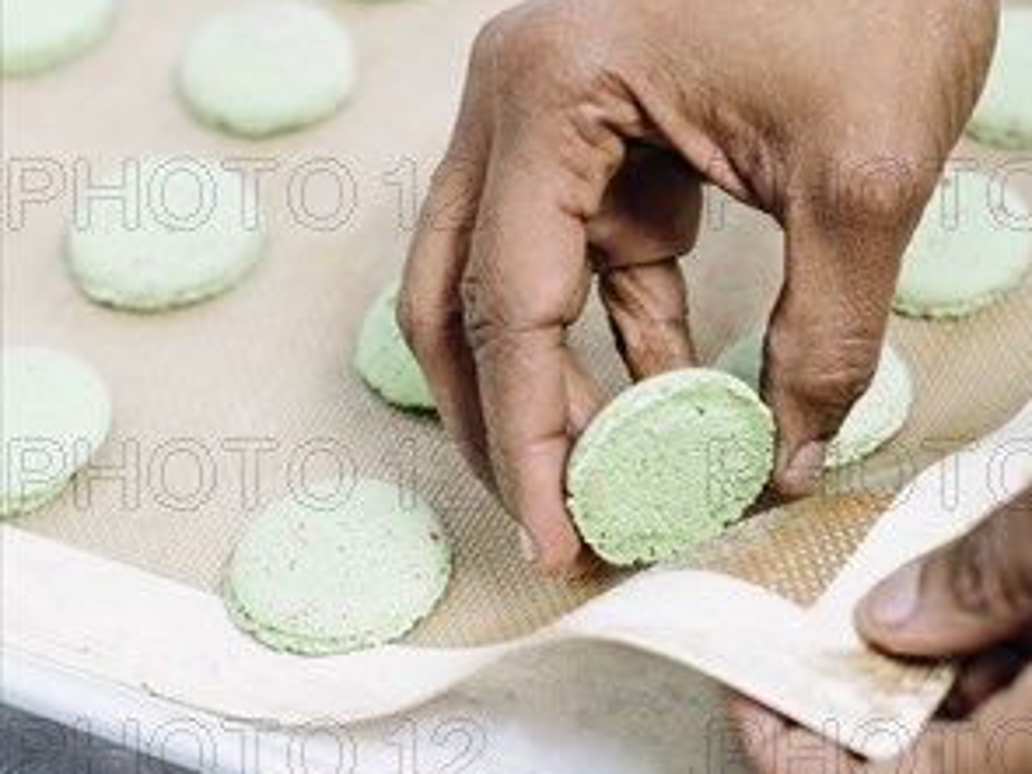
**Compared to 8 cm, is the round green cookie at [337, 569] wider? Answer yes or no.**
No

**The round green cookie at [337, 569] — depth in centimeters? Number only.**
65.8

